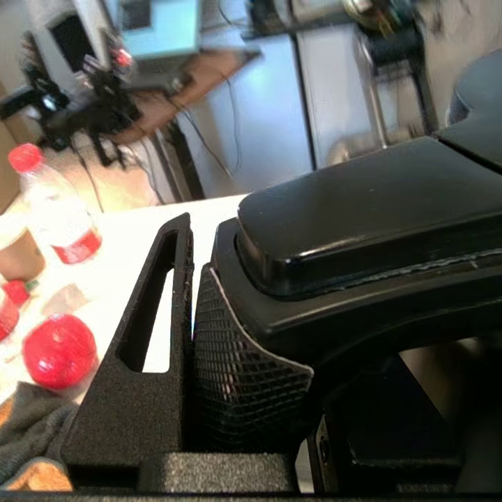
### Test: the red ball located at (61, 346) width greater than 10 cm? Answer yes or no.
no

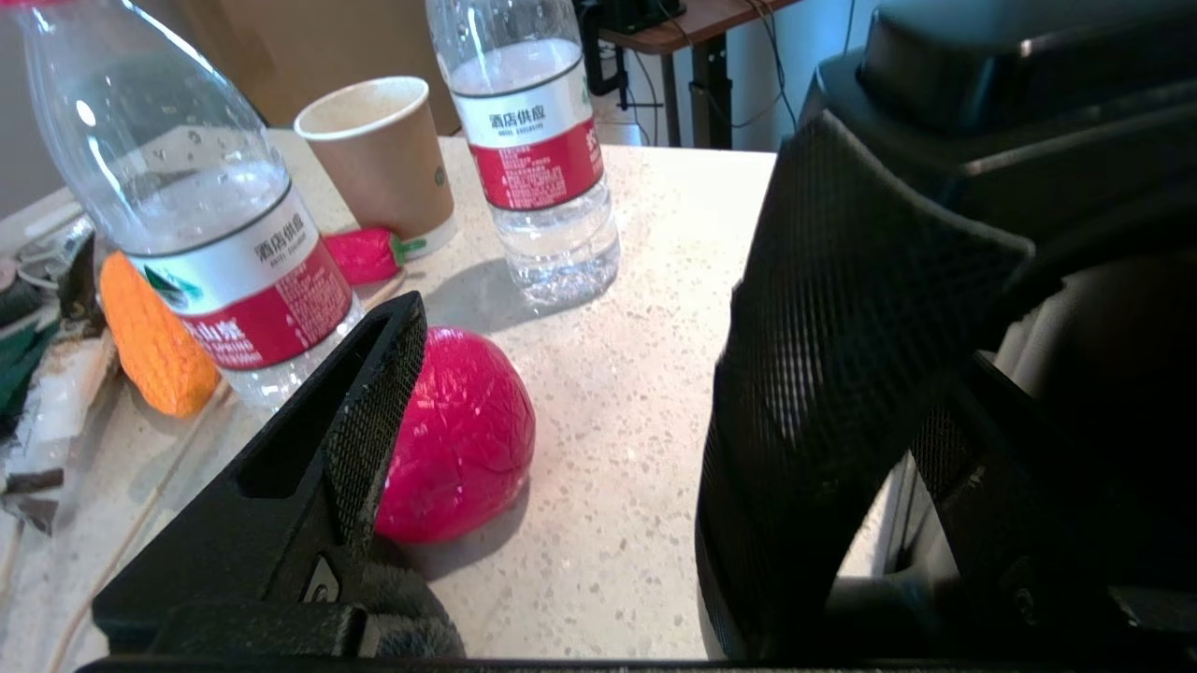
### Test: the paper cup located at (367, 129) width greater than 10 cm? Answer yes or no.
no

